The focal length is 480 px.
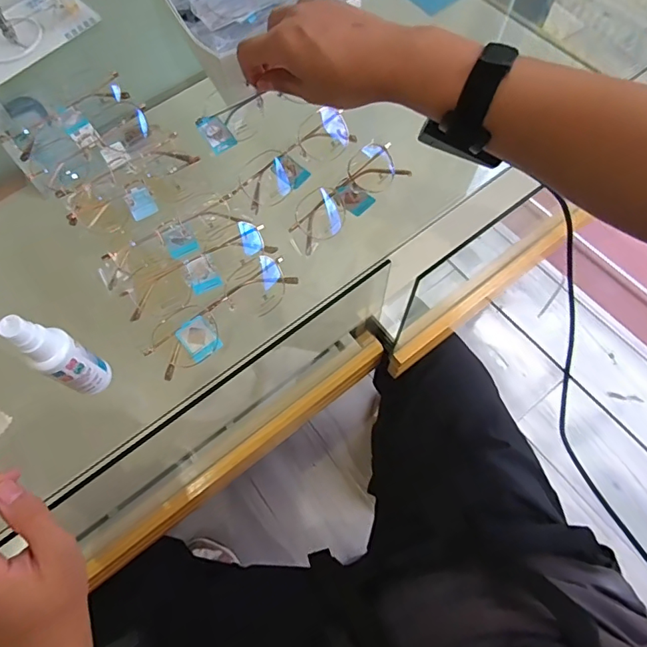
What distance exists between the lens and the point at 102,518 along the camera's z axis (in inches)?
22.36

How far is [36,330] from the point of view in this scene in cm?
29.2

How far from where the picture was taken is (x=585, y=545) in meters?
0.52

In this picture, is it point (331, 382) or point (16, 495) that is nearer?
point (16, 495)

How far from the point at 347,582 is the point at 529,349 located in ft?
3.09

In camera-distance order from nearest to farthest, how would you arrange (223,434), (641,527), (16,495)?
(16,495)
(223,434)
(641,527)

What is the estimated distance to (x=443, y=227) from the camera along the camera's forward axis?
2.153 ft

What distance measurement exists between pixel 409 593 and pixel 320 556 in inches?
8.82

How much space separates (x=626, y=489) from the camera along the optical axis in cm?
119.0

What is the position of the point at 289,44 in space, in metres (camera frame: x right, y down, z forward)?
(-0.027, -0.214, 0.347)

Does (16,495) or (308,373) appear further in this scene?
(308,373)

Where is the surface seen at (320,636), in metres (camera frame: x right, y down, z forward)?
(-0.005, 0.279, 0.468)

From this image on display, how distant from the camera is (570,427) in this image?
1.23m

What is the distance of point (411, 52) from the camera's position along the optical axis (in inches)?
12.96

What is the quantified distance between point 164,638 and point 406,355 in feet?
1.33

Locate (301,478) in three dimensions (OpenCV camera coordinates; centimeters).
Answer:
(-5.9, 36.6, 120.2)

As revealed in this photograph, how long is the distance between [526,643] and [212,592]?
0.33 meters

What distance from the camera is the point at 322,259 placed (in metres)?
0.65

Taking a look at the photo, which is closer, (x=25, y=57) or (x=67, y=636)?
(x=67, y=636)

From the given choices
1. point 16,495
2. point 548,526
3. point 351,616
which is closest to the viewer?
point 16,495

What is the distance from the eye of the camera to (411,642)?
0.43 meters

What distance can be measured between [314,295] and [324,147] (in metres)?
0.24

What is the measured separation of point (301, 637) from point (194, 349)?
29.8cm
